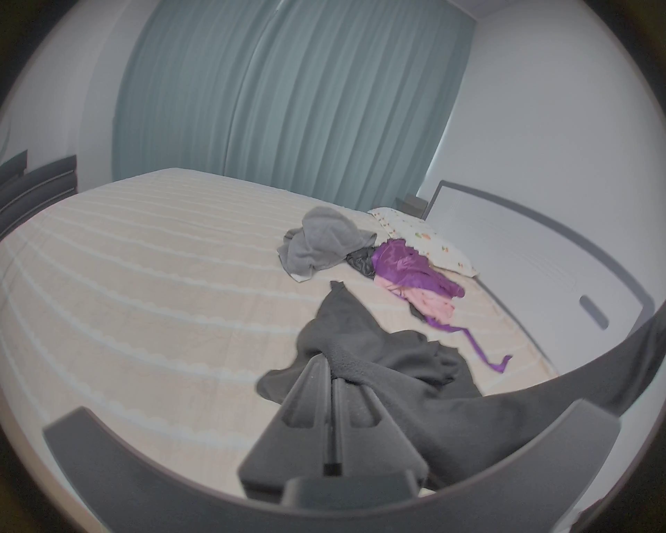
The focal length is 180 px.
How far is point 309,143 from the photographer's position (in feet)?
4.08

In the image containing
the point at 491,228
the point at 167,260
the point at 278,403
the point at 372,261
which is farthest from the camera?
the point at 491,228

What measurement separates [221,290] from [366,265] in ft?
1.19

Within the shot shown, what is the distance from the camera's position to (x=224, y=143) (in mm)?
1153

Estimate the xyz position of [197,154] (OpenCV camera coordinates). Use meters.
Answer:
(-1.162, -0.964, 1.156)

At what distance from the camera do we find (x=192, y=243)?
348mm

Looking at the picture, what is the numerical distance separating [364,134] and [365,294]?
1.41m

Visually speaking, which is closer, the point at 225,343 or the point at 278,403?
the point at 278,403

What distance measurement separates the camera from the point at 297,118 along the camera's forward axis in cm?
112.8

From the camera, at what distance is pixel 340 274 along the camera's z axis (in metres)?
0.45

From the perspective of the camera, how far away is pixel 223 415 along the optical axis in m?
0.14

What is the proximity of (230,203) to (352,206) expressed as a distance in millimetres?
1142

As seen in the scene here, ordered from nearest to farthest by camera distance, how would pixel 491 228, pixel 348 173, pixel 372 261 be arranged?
pixel 372 261, pixel 491 228, pixel 348 173

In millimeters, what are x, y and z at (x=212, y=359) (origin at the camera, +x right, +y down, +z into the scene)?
(-150, 116, 183)

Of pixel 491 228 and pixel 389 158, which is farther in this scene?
pixel 389 158

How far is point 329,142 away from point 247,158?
0.68m

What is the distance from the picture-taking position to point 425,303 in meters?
0.41

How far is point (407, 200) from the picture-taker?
1.50 metres

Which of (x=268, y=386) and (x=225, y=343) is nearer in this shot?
(x=268, y=386)

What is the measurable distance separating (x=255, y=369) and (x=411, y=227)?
34.41 inches

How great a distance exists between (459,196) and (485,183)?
0.642 ft

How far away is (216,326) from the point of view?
22.3cm

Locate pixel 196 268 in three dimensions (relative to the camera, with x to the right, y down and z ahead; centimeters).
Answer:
(-26.0, 0.4, 29.5)
